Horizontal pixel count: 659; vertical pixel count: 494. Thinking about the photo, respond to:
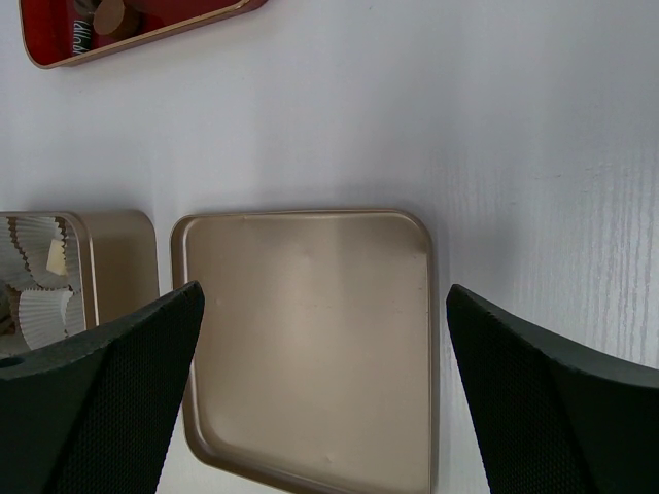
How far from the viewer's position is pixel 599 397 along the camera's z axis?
66 millimetres

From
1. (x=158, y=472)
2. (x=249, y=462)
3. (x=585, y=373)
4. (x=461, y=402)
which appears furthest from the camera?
(x=249, y=462)

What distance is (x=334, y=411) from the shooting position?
25.8cm

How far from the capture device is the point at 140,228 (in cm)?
30.0

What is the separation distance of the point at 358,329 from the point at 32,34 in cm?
35.3

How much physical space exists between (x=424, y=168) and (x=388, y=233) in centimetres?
4.1

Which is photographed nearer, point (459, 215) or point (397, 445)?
point (459, 215)

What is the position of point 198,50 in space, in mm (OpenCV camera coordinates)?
(-92, -135, 276)

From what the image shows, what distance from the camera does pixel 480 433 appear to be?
0.388 ft

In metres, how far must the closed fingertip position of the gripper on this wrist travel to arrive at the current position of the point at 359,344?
0.107

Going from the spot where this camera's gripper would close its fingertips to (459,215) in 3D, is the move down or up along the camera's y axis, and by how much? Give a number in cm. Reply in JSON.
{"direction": "up", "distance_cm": 3.4}

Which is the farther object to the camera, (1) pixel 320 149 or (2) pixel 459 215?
(1) pixel 320 149

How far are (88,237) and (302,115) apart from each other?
0.161 m

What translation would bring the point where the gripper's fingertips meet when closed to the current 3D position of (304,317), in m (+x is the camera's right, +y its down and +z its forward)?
(-0.014, 0.028, 0.111)

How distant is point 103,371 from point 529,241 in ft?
0.621

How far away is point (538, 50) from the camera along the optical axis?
0.625 ft

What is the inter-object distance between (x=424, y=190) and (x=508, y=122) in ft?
0.172

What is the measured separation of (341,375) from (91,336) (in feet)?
0.592

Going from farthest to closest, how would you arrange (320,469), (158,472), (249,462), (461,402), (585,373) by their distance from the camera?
(249,462) → (320,469) → (461,402) → (158,472) → (585,373)

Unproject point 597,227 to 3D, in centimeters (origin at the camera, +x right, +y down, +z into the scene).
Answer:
(12.5, -0.9, 18.7)

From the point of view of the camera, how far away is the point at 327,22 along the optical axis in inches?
9.21

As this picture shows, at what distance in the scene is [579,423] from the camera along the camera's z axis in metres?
0.072

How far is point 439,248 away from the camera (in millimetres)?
220

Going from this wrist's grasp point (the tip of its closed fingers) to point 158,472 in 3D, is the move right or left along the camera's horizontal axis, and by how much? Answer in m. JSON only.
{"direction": "left", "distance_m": 0.046}

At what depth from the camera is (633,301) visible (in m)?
0.184

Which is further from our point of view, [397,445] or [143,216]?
[143,216]

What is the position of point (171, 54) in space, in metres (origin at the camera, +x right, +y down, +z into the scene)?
(-0.114, -0.138, 0.286)
